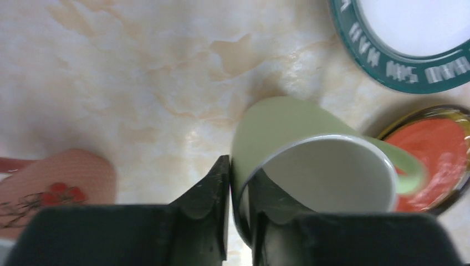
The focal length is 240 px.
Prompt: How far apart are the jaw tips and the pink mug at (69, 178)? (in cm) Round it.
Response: 10cm

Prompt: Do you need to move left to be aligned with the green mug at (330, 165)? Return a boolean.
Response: false

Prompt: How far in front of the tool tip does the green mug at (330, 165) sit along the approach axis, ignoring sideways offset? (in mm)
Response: 6mm

